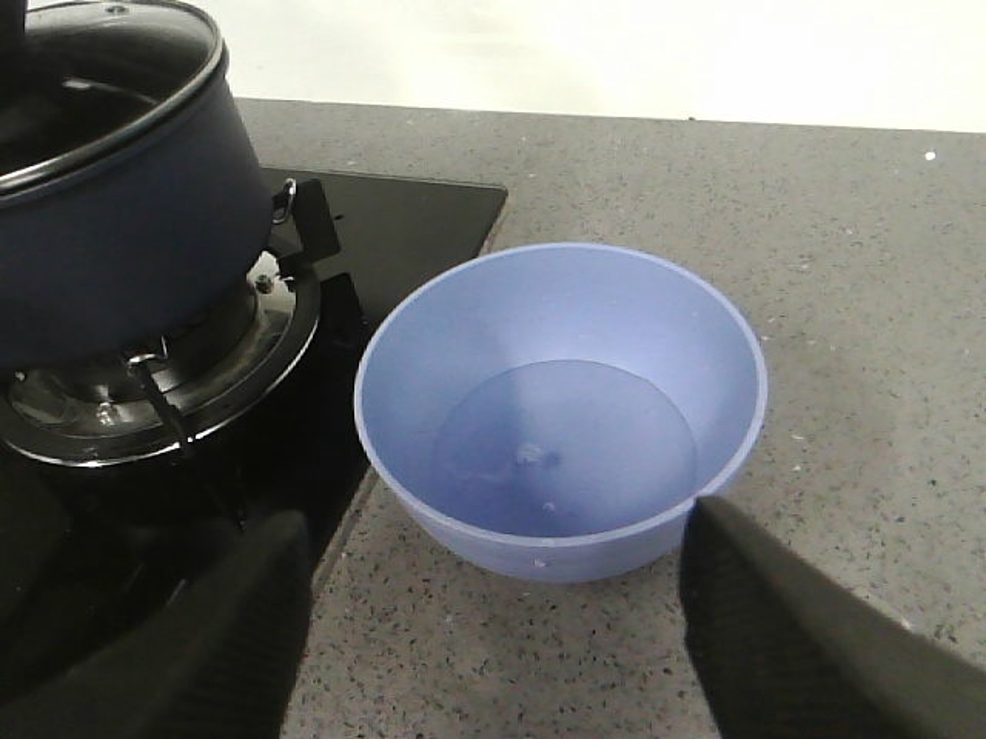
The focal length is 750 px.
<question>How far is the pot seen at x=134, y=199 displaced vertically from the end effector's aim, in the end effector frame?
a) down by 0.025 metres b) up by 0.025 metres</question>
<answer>b)</answer>
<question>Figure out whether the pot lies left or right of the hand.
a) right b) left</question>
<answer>b)</answer>
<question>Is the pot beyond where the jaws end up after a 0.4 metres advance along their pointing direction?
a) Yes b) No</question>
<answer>b)</answer>
